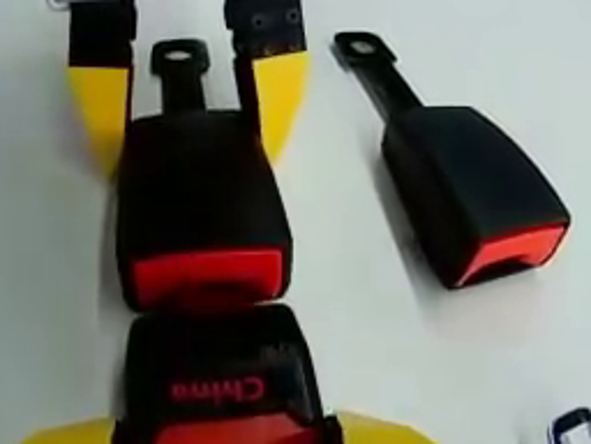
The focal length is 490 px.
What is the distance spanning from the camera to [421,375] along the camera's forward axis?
0.494 feet

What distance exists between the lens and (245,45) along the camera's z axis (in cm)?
16.6

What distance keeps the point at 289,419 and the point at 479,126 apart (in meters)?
0.134

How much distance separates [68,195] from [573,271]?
210mm

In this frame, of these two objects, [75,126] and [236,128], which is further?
[75,126]

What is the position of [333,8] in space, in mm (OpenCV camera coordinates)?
(28, -132, 286)

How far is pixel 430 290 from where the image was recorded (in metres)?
0.171

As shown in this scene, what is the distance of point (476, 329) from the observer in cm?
16.4

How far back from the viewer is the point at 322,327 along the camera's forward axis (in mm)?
156

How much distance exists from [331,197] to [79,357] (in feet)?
0.358

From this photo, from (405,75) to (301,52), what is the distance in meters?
0.096

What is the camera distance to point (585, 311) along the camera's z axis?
0.175 metres

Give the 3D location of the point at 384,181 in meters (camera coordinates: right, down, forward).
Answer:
(0.037, -0.016, 0.200)

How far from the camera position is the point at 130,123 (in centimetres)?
16.8

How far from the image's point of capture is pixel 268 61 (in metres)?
0.169

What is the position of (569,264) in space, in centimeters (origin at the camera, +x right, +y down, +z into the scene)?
(11.9, 1.8, 18.8)

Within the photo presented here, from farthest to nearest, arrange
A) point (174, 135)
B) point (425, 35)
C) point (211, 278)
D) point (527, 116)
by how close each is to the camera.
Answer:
point (425, 35), point (527, 116), point (174, 135), point (211, 278)

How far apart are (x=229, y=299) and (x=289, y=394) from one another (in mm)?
37

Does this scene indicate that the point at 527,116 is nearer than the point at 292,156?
No

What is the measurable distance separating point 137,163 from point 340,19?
181 millimetres

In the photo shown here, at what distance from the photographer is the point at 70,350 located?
0.138 meters

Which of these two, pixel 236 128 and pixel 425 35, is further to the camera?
pixel 425 35

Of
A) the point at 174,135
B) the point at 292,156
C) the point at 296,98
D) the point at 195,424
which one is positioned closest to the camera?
the point at 195,424
